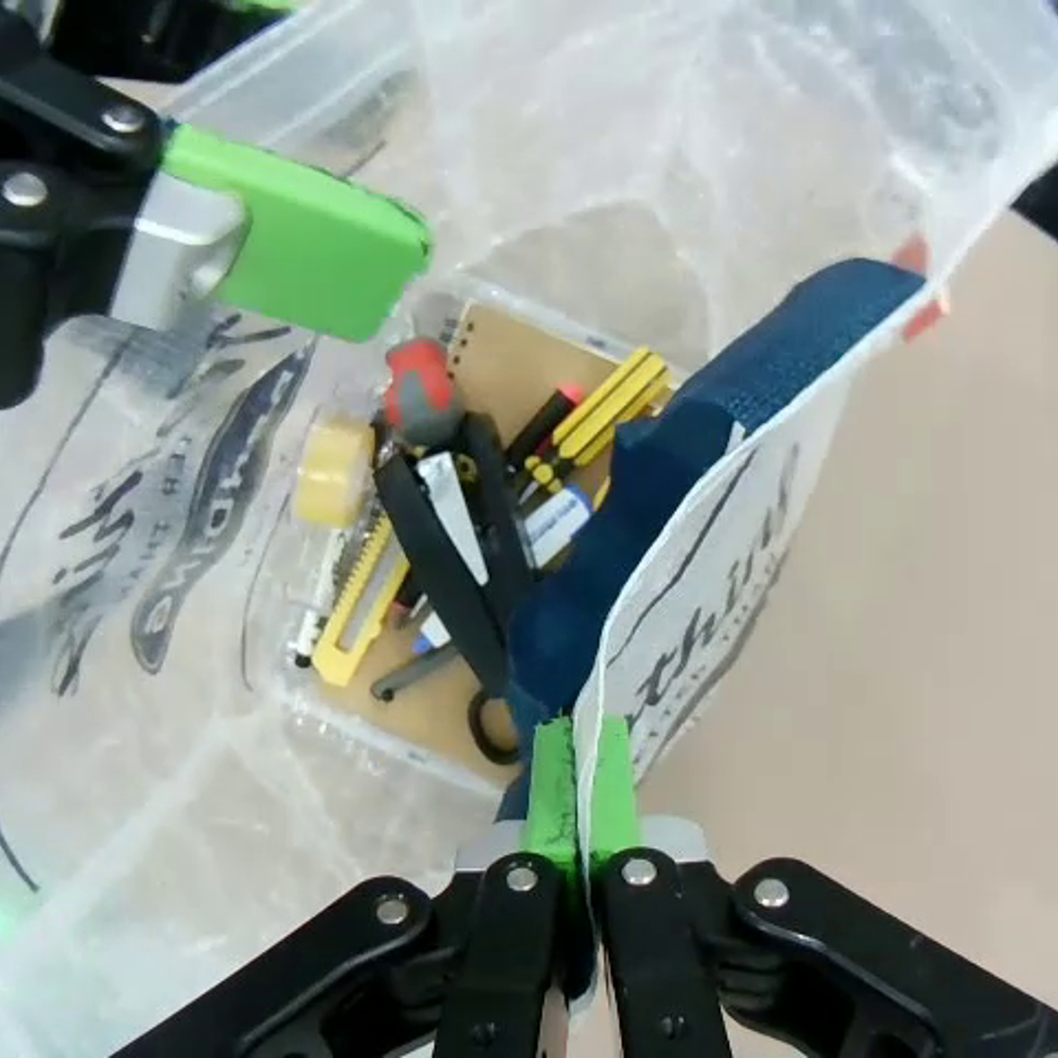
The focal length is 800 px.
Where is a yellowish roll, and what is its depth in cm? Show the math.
Position in the image: (336, 463)
Edge pixels: (321, 523), (347, 421)
Apparent size = √((347 − 321)² + (523 − 421)²) = 105 px
Physical size ≈ 4.4 cm
Depth = focal length × physical size / apparent size = 800 × 4.4 / 105 = 33.5 cm
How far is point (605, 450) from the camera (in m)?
0.341
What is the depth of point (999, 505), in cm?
38.1
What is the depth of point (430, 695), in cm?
37.9
